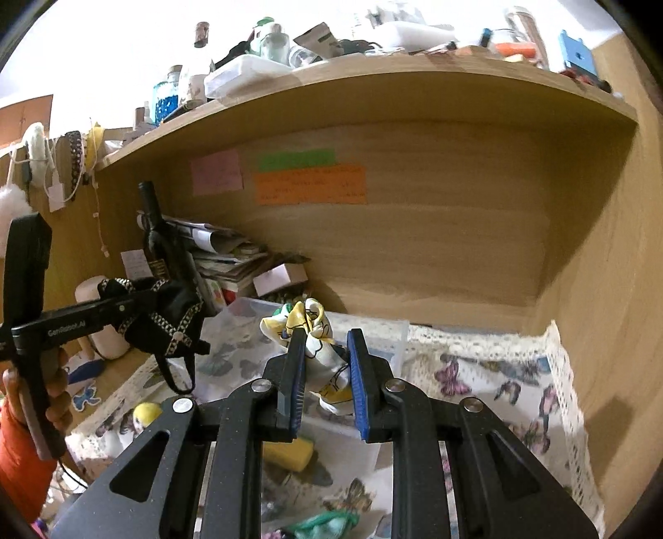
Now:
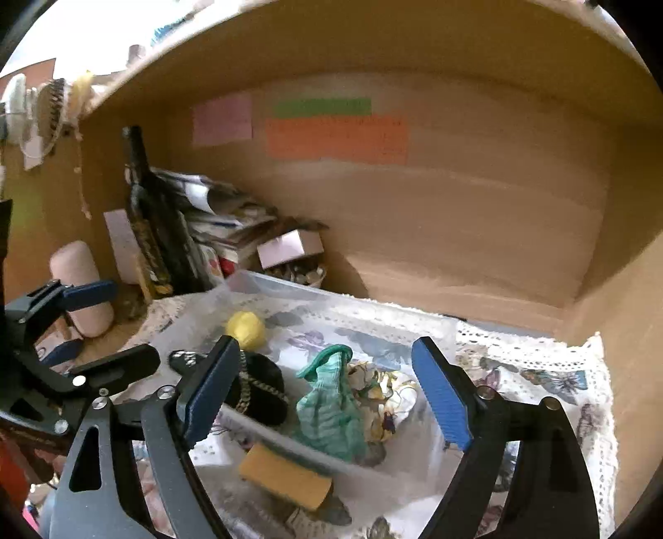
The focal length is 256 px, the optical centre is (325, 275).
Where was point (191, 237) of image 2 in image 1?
[199, 273]
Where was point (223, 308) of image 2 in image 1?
[229, 328]
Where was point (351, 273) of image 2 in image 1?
[331, 295]
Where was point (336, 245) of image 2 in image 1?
[318, 274]
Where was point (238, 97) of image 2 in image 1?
[229, 152]
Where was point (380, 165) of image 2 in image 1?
[346, 205]
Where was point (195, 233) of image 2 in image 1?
[202, 269]
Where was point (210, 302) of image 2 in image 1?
[217, 324]
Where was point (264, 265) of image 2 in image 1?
[259, 294]
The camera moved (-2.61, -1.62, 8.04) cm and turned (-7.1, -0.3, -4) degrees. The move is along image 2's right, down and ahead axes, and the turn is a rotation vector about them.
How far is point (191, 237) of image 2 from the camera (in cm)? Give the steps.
In image 1: (199, 273)
Lens distortion: too large to triangulate
Estimated depth: about 32.5 cm
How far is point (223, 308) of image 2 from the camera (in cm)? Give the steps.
In image 1: (229, 328)
Lens distortion: too large to triangulate
Estimated depth: about 31.0 cm
